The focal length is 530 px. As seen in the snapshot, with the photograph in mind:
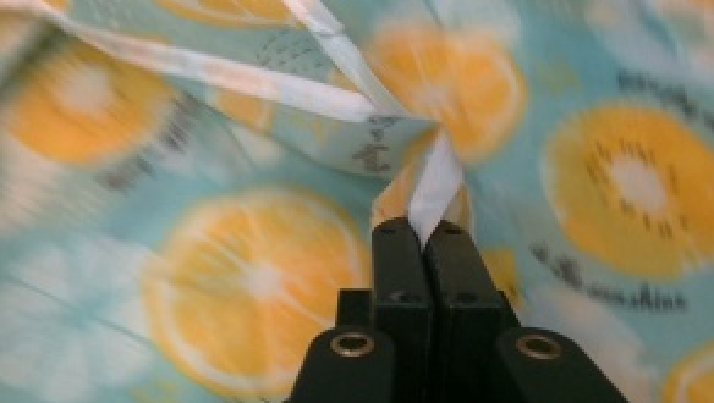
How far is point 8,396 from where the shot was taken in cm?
11.7

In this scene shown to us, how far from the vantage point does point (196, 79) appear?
0.416 ft

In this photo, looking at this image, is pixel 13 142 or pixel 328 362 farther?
pixel 13 142

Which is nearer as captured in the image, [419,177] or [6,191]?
[419,177]

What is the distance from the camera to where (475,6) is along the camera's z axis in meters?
0.158

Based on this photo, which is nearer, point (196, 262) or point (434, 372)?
point (434, 372)

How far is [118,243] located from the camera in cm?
13.1

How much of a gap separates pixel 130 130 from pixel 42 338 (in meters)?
0.053

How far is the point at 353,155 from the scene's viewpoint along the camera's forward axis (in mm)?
113

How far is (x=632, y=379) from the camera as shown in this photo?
108mm

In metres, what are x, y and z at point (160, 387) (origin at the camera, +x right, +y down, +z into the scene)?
(-0.043, 0.041, 0.116)

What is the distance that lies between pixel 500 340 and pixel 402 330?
13 mm

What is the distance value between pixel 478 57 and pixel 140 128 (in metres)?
0.091

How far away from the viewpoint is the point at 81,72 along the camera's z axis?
0.149m

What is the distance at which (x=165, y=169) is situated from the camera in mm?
137

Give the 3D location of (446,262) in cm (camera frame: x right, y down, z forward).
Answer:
(1.4, 1.0, 8.3)

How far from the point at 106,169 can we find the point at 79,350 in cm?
4.7

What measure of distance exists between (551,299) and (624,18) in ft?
0.287

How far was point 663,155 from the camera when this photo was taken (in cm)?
13.0

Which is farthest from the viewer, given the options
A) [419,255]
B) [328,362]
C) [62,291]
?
[62,291]

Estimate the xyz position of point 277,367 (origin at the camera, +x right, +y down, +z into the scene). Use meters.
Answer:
(-0.017, 0.037, 0.116)

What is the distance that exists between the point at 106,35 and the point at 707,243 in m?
0.154

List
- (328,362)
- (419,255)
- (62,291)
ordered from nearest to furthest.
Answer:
(328,362) → (419,255) → (62,291)
